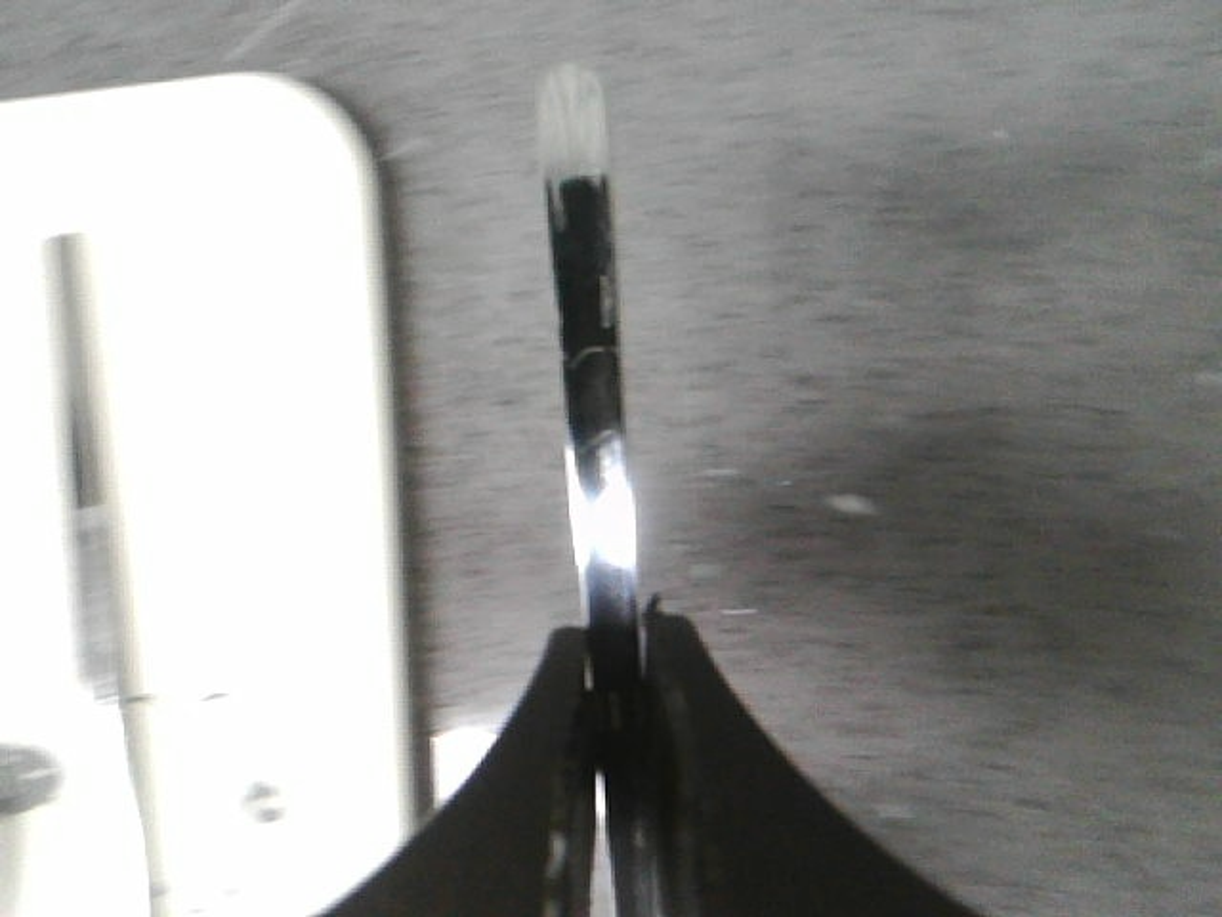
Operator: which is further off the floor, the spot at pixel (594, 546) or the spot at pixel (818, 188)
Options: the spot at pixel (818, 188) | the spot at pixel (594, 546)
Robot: the spot at pixel (594, 546)
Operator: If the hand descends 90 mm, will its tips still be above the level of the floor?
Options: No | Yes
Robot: Yes
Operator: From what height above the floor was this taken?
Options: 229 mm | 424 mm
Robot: 229 mm
